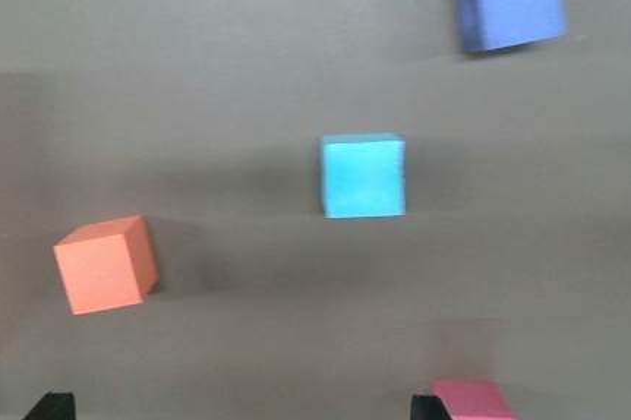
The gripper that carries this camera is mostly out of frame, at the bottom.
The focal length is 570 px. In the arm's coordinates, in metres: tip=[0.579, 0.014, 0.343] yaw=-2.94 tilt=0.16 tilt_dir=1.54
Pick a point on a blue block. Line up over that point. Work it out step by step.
Blue block: at (362, 164)
Spot straight below the gripper: (283, 167)
Offset right in the picture ≈ 0.064 m
Offset up in the picture ≈ 0.013 m
Picture right, in the arm's axes = (cos(yaw), sin(yaw)) = (cos(-2.94), sin(-2.94)) = (-0.980, -0.200)
Picture up, in the arm's axes = (-sin(yaw), cos(yaw)) = (0.200, -0.980)
Move = offset right × picture right + offset up × picture up = 0.064 × (-0.980, -0.200) + 0.013 × (0.200, -0.980) = (-0.060, -0.026) m
Goal = tip + move = (0.579, 0.014) + (-0.060, -0.026) = (0.519, -0.012) m
Distance to move = √((-0.060)² + (-0.026)²) = 0.065 m
Lined up already (within 0.02 m)? 0.065 ≥ 0.02, so no
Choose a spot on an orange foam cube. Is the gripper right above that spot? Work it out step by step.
Orange foam cube: at (106, 261)
Spot straight below the gripper: (283, 167)
Offset right in the picture ≈ -0.143 m
Offset up in the picture ≈ -0.063 m
Picture right, in the arm's axes = (cos(yaw), sin(yaw)) = (cos(-2.94), sin(-2.94)) = (-0.980, -0.200)
Picture up, in the arm's axes = (-sin(yaw), cos(yaw)) = (0.200, -0.980)
Move = offset right × picture right + offset up × picture up = -0.143 × (-0.980, -0.200) + (-0.063) × (0.200, -0.980) = (0.128, 0.090) m
Goal = tip + move = (0.579, 0.014) + (0.128, 0.090) = (0.707, 0.104) m
Distance to move = √(0.128² + 0.090²) = 0.156 m
Lined up (within 0.02 m)? 0.156 ≥ 0.02, so no
